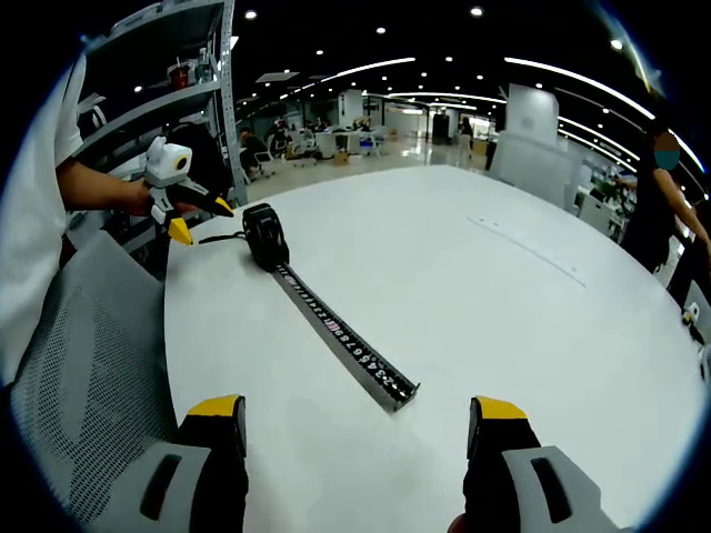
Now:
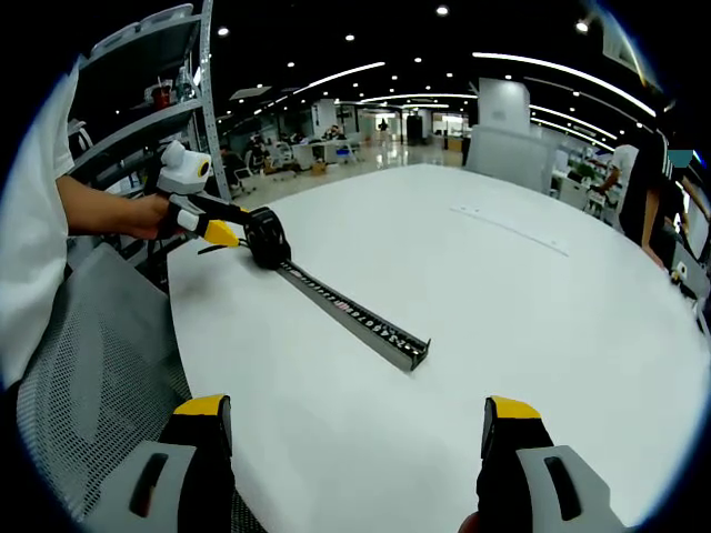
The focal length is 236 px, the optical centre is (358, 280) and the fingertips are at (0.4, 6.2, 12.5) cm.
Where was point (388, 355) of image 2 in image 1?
[372, 391]
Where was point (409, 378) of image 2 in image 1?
[392, 419]
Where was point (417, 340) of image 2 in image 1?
[406, 380]
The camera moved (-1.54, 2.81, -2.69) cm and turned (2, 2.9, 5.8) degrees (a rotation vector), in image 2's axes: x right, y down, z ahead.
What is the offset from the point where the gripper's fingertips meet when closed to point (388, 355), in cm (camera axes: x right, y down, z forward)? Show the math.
Match in image 1: (372, 391)
Lens distortion: too large to triangulate
Depth by eye ≈ 19.8 cm
Right of the camera ≈ 2.6 cm
Down from the camera ≈ 6.6 cm
From the fingertips = (right, down, depth) − fingertips = (2.6, 6.6, 19.8) − (0.4, 6.2, 12.5) = (2.2, 0.4, 7.3) cm
Would the fingertips close on that exact spot? no
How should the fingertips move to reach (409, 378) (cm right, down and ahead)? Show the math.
Match in image 1: (392, 419)
Lens distortion: too large to triangulate
Depth by eye ≈ 17.8 cm
Right of the camera ≈ 4.1 cm
Down from the camera ≈ 8.0 cm
From the fingertips = (right, down, depth) − fingertips = (4.1, 8.0, 17.8) − (0.4, 6.2, 12.5) = (3.7, 1.8, 5.3) cm
Would the fingertips close on that exact spot? no
